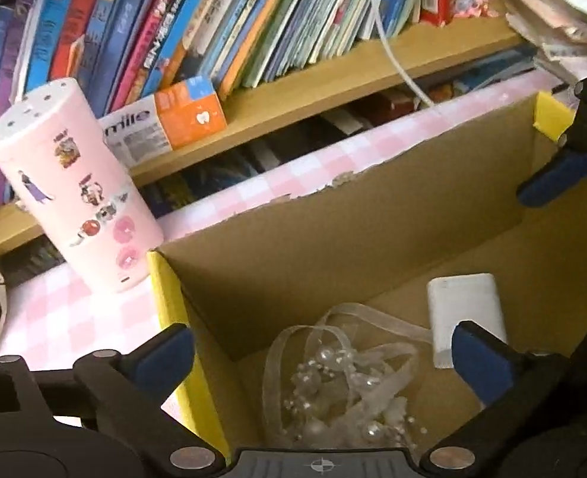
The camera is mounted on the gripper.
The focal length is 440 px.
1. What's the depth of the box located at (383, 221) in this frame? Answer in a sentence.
From the viewpoint of this photo, the box located at (383, 221) is 24.4 centimetres away.
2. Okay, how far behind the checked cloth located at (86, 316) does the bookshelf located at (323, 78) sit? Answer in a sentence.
The depth gap between the checked cloth located at (86, 316) and the farther bookshelf located at (323, 78) is 8.7 centimetres.
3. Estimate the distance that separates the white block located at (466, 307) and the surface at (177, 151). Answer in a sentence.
Measured in 3D, the distance from the white block located at (466, 307) to the surface at (177, 151) is 28.8 centimetres.
